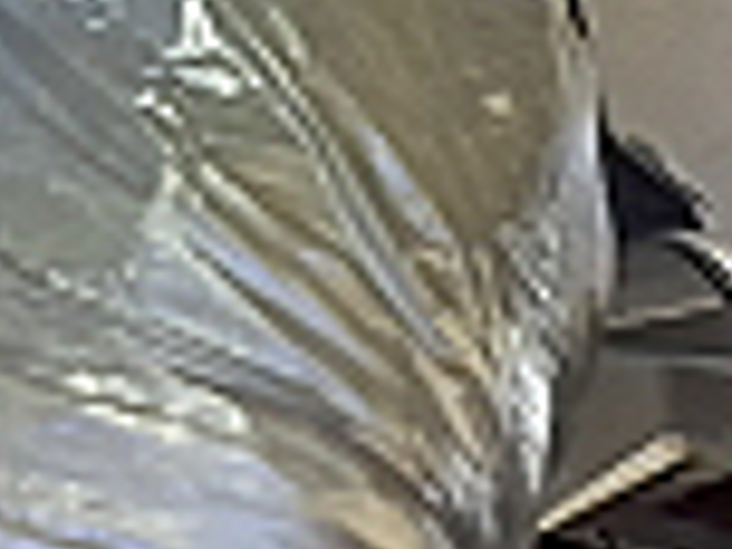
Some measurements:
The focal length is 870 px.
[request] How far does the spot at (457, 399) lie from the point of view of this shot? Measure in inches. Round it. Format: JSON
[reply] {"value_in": 6}
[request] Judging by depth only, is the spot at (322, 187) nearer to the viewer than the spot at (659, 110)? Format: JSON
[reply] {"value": true}
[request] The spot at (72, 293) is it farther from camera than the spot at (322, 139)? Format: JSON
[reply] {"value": false}
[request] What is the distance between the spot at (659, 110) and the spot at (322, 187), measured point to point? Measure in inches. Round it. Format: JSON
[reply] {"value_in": 18}
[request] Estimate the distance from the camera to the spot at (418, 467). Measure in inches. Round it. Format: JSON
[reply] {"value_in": 6}
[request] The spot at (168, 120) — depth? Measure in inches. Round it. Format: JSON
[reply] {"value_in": 6}
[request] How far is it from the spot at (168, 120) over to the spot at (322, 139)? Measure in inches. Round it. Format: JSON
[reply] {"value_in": 1}
